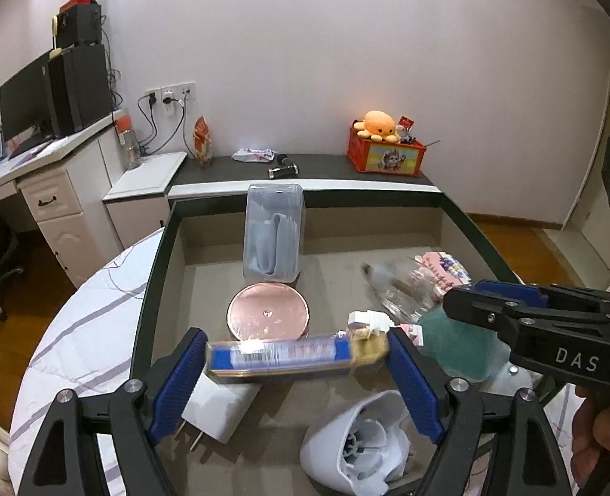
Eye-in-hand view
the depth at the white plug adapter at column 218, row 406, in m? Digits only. 0.123
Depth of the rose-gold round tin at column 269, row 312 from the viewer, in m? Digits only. 0.138
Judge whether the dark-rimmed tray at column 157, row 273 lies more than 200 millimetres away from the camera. No
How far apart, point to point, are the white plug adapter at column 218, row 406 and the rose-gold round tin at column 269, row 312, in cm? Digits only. 6.3
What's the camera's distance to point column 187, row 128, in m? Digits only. 1.085
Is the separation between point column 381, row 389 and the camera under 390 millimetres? Yes
